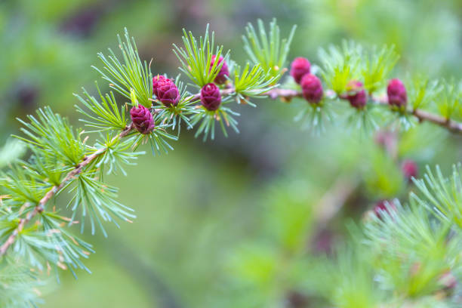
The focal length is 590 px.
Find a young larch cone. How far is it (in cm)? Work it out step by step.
Pixel: (312, 88)
Edges: (306, 74), (316, 103)
Size in the image = √((316 − 306)² + (103 − 74)²) = 31 px
Real size ≈ 1.3 cm
Distance = focal length × real size ÷ size in the image = 590 × 1.3 ÷ 31 = 24.7 cm
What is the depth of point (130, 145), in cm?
22.9
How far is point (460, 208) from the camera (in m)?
0.235
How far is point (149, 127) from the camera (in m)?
0.222
